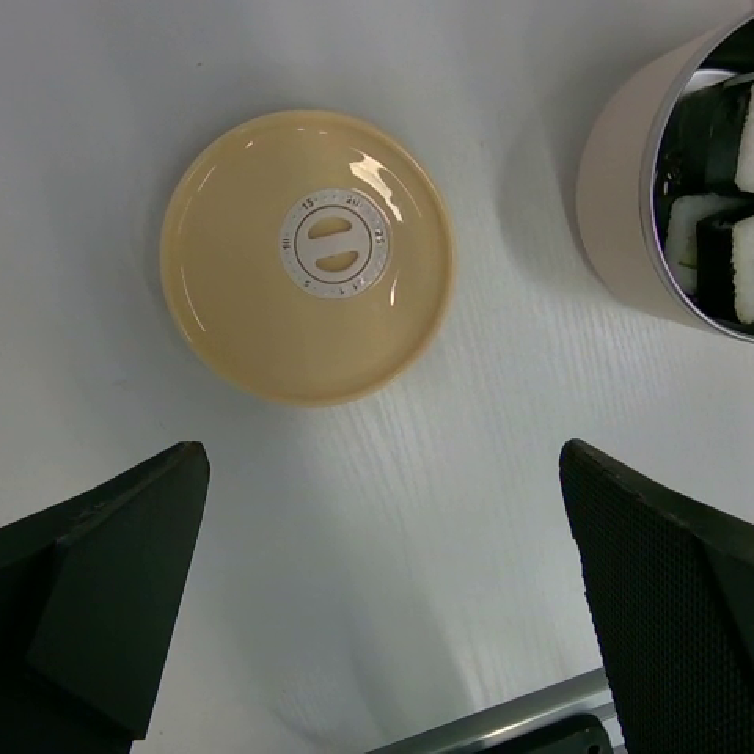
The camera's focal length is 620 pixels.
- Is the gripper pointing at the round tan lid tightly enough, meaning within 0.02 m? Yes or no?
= No
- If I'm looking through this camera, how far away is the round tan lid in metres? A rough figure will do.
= 0.24
